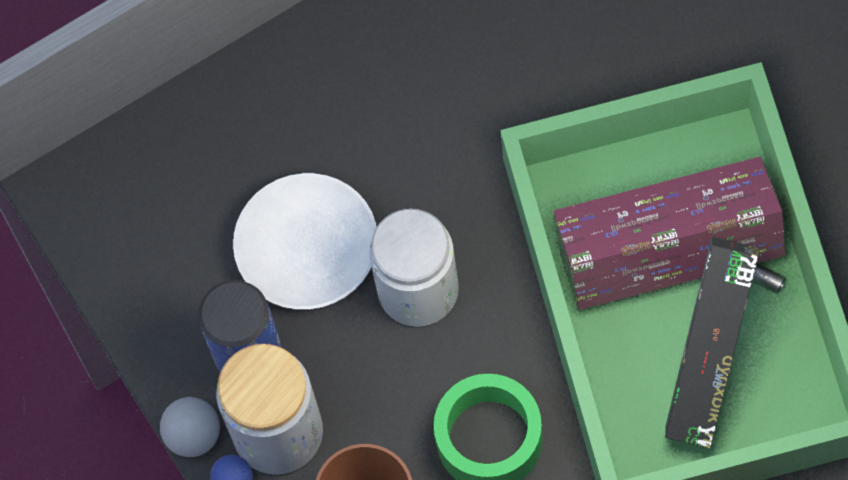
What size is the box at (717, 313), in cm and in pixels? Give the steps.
Actual size ~ 19.3 cm
Opposite edges: (687, 442), (735, 242)
Size in the image = sqrt((735 - 687)**2 + (442 - 242)**2) = 206 px
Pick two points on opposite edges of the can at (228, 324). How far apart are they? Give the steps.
Actual size ~ 6.5 cm
Opposite edges: (204, 334), (269, 308)
Size in the image = sqrt((269 - 204)**2 + (334 - 308)**2) = 70 px
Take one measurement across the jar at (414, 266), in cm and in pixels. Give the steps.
Actual size ~ 7.6 cm
Opposite edges: (373, 274), (454, 260)
Size in the image = sqrt((454 - 373)**2 + (274 - 260)**2) = 82 px
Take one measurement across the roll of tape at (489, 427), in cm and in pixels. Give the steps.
Actual size ~ 9.9 cm
Opposite edges: (434, 427), (540, 427)
Size in the image = 540 - 434 = 106 px
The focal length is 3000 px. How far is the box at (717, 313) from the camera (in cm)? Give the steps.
Distance = focal length * actual size / size in the image = 3000 * 19.3 / 206 = 281.1 cm
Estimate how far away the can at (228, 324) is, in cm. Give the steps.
Distance = focal length * actual size / size in the image = 3000 * 6.5 / 70 = 278.6 cm
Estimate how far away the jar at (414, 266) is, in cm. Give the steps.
Distance = focal length * actual size / size in the image = 3000 * 7.6 / 82 = 278.0 cm
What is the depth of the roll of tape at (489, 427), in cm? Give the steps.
Distance = focal length * actual size / size in the image = 3000 * 9.9 / 106 = 280.2 cm
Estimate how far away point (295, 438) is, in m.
2.765
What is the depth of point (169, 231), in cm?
294.5
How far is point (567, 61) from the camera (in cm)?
298.3
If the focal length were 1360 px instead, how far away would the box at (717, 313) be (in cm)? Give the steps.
Distance = focal length * actual size / size in the image = 1360 * 19.3 / 206 = 127.4 cm
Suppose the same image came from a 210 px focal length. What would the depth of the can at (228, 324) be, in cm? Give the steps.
Distance = focal length * actual size / size in the image = 210 * 6.5 / 70 = 19.5 cm
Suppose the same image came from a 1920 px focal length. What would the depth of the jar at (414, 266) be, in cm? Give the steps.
Distance = focal length * actual size / size in the image = 1920 * 7.6 / 82 = 178.0 cm
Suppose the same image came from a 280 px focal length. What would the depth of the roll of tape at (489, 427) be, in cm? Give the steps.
Distance = focal length * actual size / size in the image = 280 * 9.9 / 106 = 26.2 cm
